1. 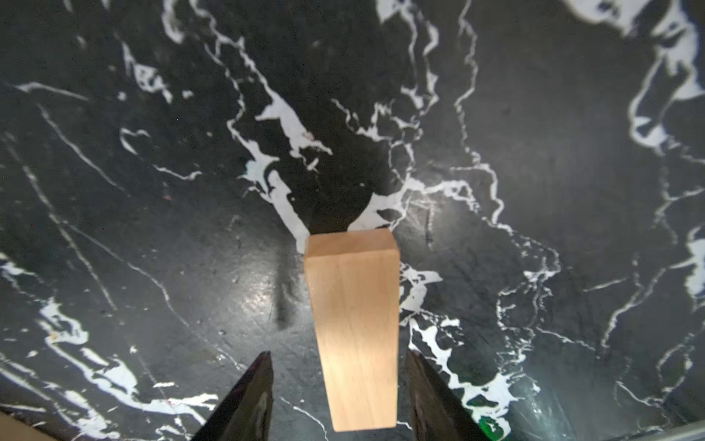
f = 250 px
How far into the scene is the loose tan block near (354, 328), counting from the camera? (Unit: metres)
Roughly 0.086 metres
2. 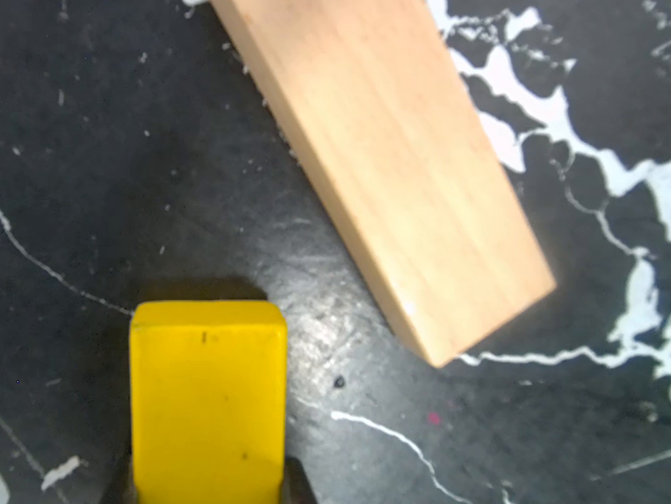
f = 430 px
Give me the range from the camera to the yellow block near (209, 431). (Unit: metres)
Roughly 0.077 metres
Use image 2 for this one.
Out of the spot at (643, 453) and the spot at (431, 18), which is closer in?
The spot at (431, 18)
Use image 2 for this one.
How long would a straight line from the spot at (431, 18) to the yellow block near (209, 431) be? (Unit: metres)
Roughly 0.080 metres
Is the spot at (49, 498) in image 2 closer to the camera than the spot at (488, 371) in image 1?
Yes
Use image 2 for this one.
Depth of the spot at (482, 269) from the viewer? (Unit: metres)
Roughly 0.093 metres
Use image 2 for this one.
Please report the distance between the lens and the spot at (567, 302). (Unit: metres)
Roughly 0.121 metres
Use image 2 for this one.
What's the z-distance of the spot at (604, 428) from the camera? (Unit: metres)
Roughly 0.131 metres
